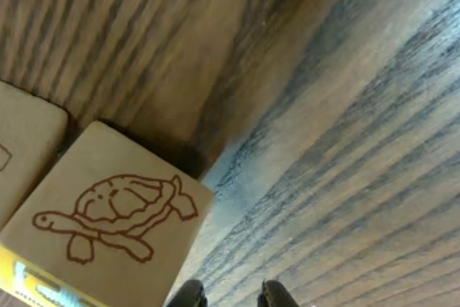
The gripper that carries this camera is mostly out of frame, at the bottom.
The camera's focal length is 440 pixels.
From the hand's current position, the block at (93, 241) is to the left.
Using the gripper's own axes, the move from the fingertips to the turtle is 0.019 metres left, 0.027 metres up and 0.003 metres back.
Seen from the hand camera, aiming at the block at (93, 241) calls for a shift up.
